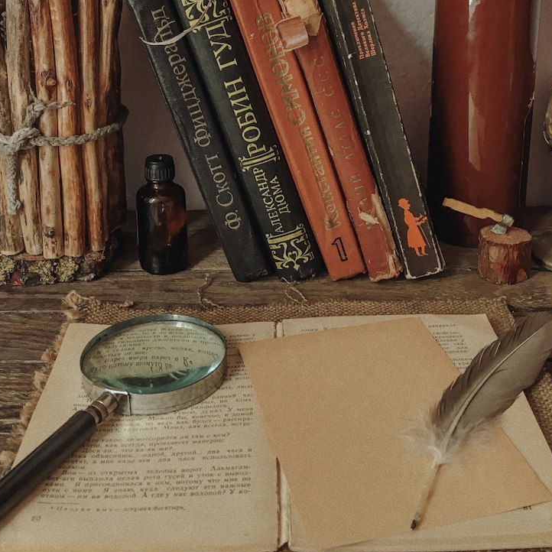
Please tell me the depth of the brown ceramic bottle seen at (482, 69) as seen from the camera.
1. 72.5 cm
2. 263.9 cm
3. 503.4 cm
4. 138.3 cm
1
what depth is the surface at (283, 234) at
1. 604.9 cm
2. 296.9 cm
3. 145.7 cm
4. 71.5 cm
4
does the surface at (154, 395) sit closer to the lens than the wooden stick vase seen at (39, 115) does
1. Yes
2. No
1
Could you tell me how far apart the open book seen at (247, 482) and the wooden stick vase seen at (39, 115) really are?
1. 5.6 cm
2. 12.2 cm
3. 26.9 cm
3
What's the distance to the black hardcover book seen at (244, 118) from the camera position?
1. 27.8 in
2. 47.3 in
1
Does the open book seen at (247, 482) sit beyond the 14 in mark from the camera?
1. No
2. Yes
2
